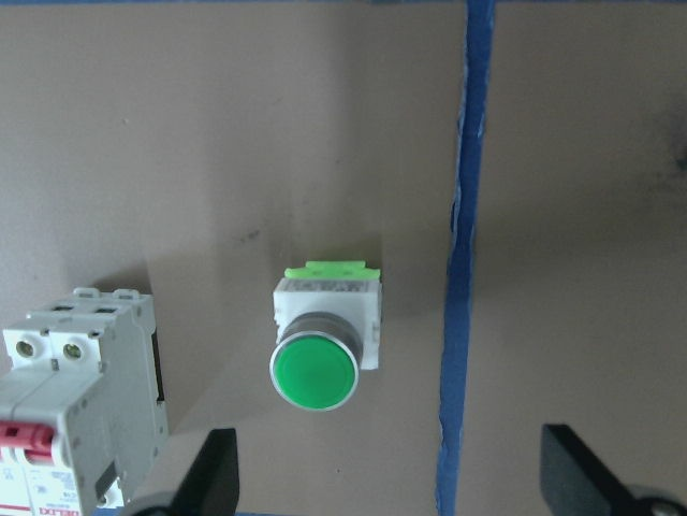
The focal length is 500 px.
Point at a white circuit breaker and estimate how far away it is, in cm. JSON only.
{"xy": [75, 402], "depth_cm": 16.4}
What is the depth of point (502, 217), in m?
0.19
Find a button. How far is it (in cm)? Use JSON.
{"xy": [318, 343], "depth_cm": 14.7}
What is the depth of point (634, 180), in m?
0.18
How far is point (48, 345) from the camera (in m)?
0.18
